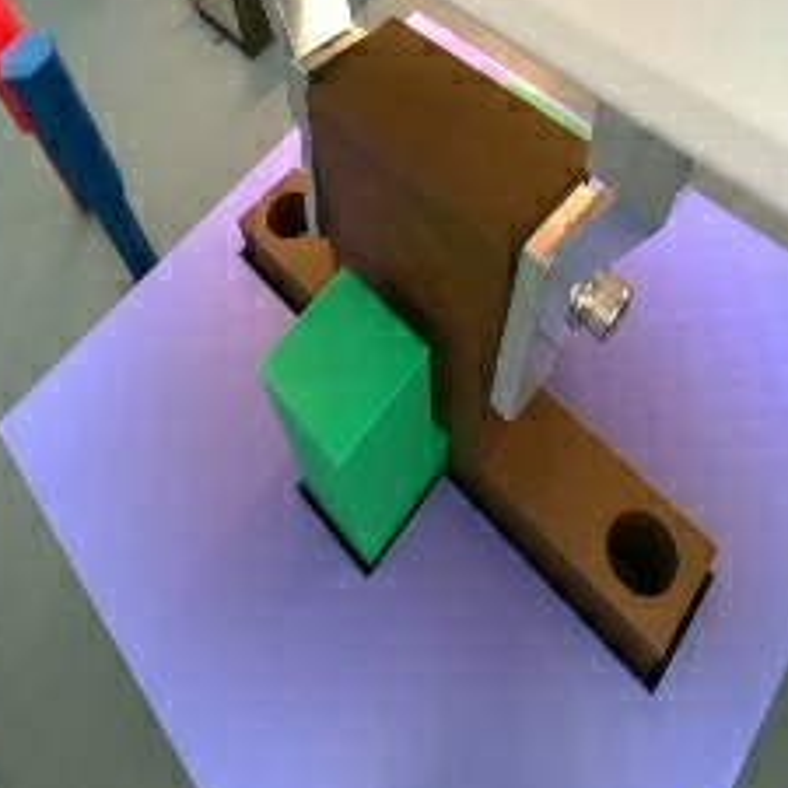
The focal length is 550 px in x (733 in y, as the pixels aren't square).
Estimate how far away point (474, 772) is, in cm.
14.4
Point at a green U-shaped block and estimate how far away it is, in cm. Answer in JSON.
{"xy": [348, 383], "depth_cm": 13.1}
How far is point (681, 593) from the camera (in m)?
0.145
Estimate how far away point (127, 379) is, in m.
0.202
